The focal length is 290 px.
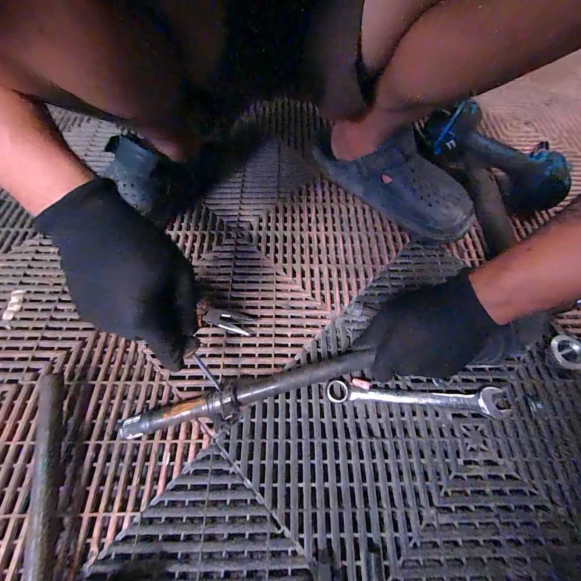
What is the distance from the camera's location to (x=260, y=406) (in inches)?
12.94

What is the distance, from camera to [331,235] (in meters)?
0.45

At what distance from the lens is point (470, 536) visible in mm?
275

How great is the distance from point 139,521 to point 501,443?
382mm

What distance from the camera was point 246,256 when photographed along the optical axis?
42.7cm

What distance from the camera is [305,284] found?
404 millimetres

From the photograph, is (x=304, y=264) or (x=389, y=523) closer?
(x=389, y=523)

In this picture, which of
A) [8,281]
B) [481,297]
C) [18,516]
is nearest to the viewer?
[481,297]

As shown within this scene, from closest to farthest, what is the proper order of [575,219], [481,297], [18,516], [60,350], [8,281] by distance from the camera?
1. [575,219]
2. [481,297]
3. [18,516]
4. [60,350]
5. [8,281]

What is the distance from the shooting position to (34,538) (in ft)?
0.81

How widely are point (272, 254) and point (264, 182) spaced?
0.482ft

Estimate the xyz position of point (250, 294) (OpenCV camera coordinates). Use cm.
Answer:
(-5.5, 0.5, 39.8)

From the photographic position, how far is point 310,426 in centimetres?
32.0

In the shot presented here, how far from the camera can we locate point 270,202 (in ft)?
1.56

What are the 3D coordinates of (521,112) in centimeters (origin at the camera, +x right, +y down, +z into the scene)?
(49.3, -38.0, 60.3)

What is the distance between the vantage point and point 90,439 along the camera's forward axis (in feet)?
1.00

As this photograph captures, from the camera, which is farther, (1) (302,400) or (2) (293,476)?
(1) (302,400)

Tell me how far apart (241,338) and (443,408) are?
0.828 feet

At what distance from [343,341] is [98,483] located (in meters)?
0.30

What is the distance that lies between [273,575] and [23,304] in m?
0.43

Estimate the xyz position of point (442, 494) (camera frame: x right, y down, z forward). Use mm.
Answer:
(156, 207, 290)

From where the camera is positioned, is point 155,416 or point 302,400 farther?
point 302,400

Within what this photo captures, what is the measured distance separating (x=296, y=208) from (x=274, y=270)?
0.415 ft
